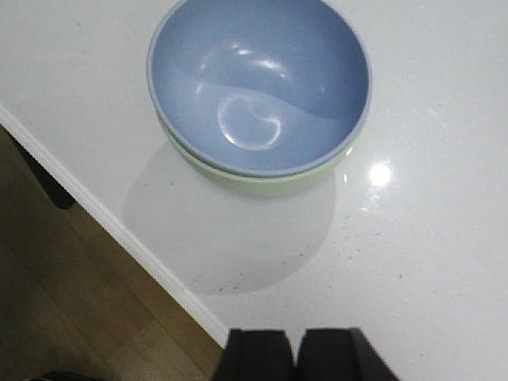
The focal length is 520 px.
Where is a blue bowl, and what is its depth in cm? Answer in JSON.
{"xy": [259, 70], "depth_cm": 37.7}
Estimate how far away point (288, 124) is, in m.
0.377
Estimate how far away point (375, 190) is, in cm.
37.5
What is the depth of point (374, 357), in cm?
9.9
